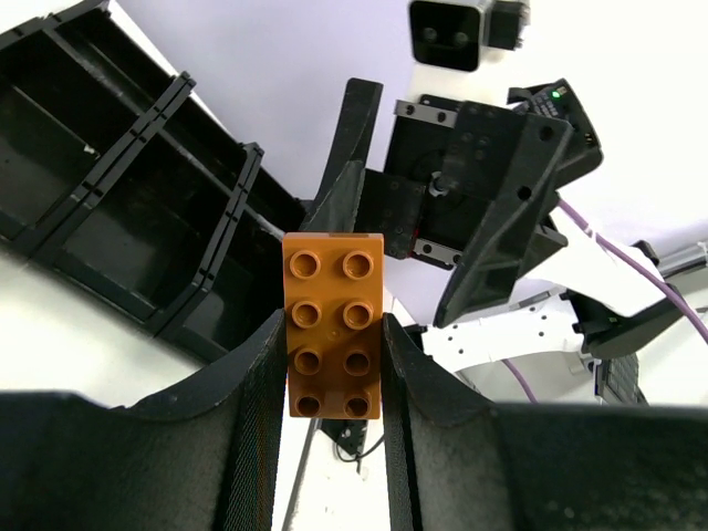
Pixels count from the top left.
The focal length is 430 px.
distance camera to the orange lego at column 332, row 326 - 13.6cm
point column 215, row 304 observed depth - 51.4cm
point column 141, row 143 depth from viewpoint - 41.5cm
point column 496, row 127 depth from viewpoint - 23.1cm
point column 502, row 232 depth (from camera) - 20.9cm
